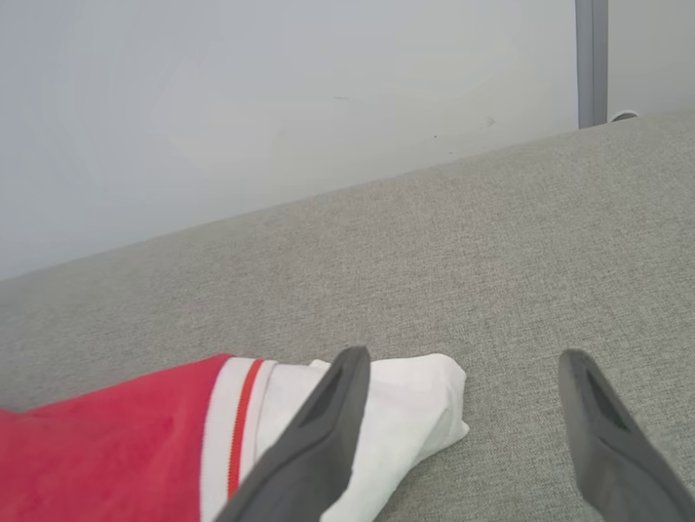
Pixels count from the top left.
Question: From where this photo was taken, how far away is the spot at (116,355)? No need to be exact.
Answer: 308 millimeters from the camera.

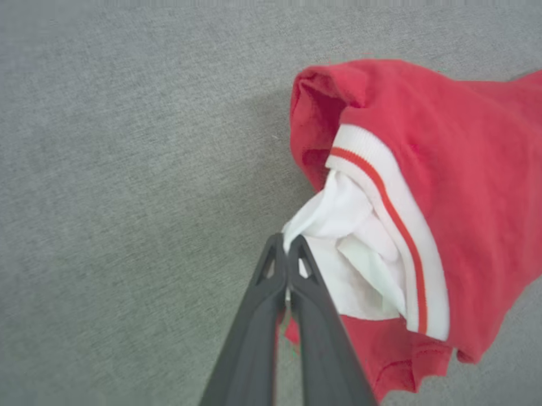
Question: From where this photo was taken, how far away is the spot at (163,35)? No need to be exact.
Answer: 191 millimeters from the camera.

